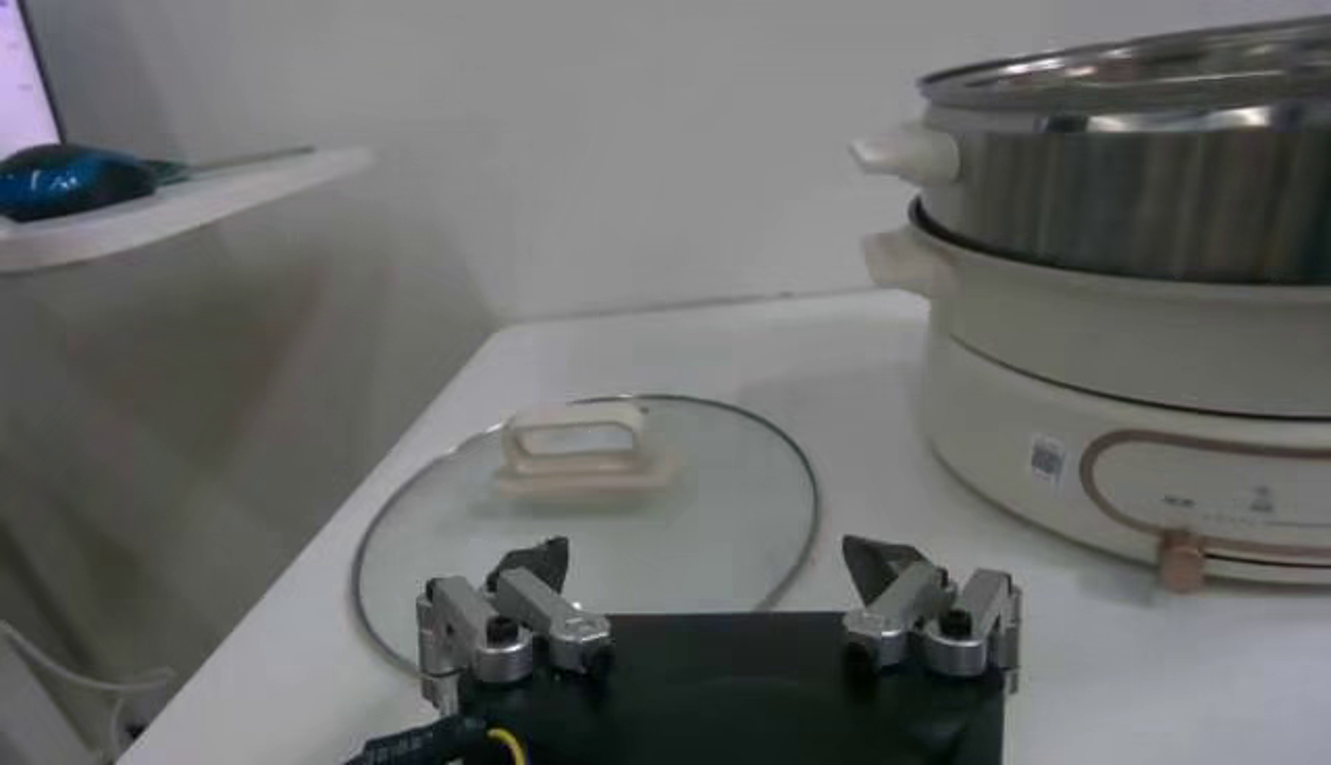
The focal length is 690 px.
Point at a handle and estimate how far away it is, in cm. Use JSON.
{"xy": [911, 152], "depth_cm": 34.0}
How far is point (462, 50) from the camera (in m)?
0.657
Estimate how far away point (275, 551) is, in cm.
95.2
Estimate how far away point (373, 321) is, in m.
0.790
